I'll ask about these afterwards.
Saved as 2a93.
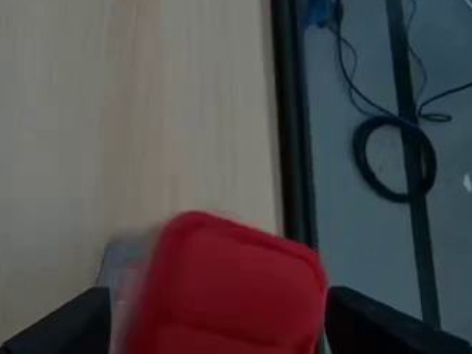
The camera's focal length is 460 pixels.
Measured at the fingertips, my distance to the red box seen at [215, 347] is two centimetres.
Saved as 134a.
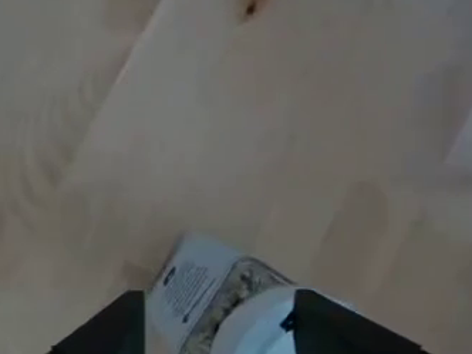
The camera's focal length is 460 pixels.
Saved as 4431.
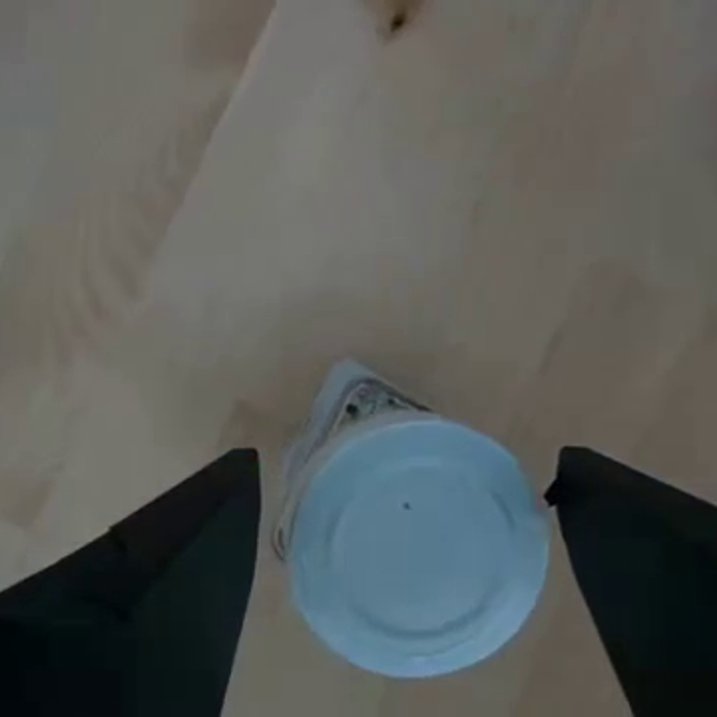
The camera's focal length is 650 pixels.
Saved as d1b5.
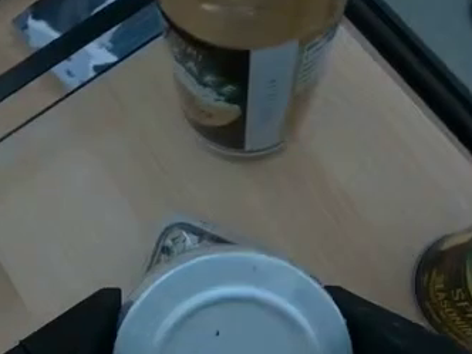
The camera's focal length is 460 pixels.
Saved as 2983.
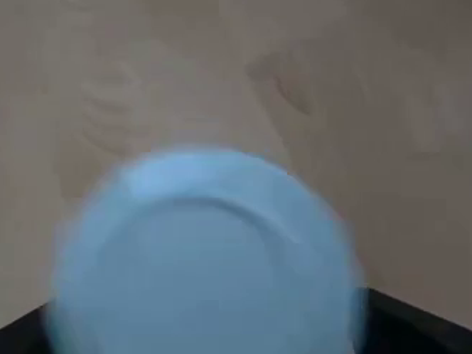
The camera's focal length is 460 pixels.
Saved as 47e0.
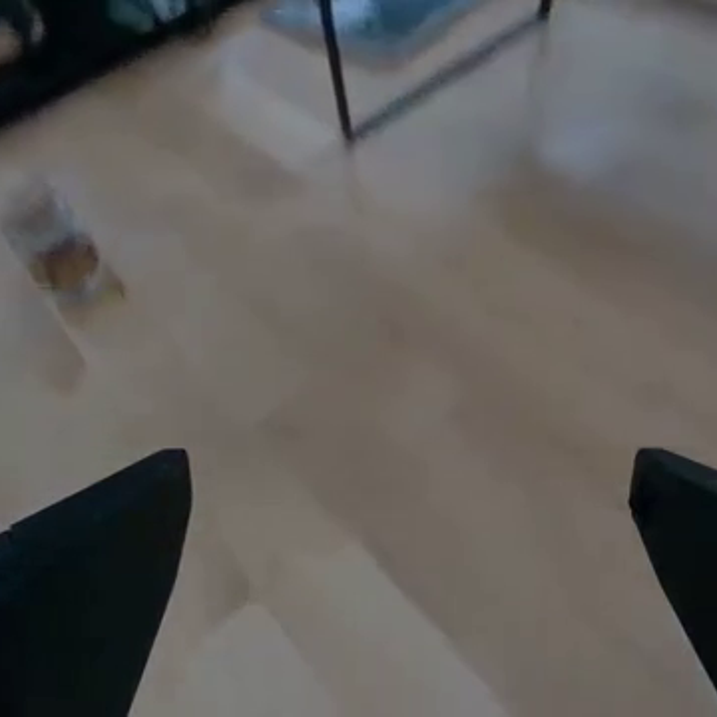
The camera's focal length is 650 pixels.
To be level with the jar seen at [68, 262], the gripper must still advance twenty-seven centimetres.
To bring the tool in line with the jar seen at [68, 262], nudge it left.
